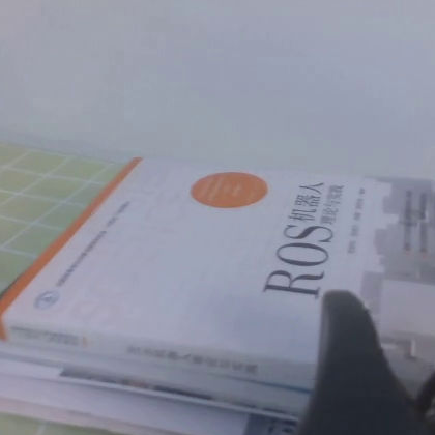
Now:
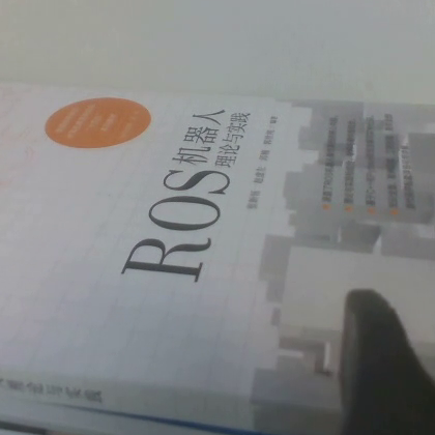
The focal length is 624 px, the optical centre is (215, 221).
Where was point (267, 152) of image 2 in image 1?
[359, 214]
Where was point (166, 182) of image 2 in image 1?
[286, 233]
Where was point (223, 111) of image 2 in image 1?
[322, 184]
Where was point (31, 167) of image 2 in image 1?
[185, 220]
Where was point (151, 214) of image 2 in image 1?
[278, 254]
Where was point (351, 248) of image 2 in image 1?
[427, 281]
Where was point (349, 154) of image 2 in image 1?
[422, 218]
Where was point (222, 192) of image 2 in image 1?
[328, 241]
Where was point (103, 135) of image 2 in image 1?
[234, 199]
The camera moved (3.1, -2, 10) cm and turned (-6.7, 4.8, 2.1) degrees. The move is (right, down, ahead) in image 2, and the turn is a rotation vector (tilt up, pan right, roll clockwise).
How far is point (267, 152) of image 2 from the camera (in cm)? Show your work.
Same point in image 1: (359, 214)
Lens distortion: small
With the camera's turn undone = (359, 214) rotated by (6.7, -4.8, -2.1) degrees = (304, 137)
Shift in x = 304 - 267 = 37 px
Pixels from centre = 304 - 215 = 89 px
Depth = (focal length × move right - pixels from centre × move ahead) / shift = (624 × 3.1 - 89 × 10) / 37 = (1934.4 - 890) / 37 = 1044.4 / 37 = 28.2 cm
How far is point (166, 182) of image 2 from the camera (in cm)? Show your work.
Same point in image 1: (286, 233)
Lens distortion: small
With the camera's turn undone = (286, 233) rotated by (6.7, -4.8, -2.1) degrees = (233, 158)
Shift in x = 233 - 166 = 67 px
Pixels from centre = 233 - 215 = 18 px
Depth = (focal length × move right - pixels from centre × move ahead) / shift = (624 × 3.1 - 18 × 10) / 67 = (1934.4 - 180) / 67 = 1754.4 / 67 = 26.2 cm
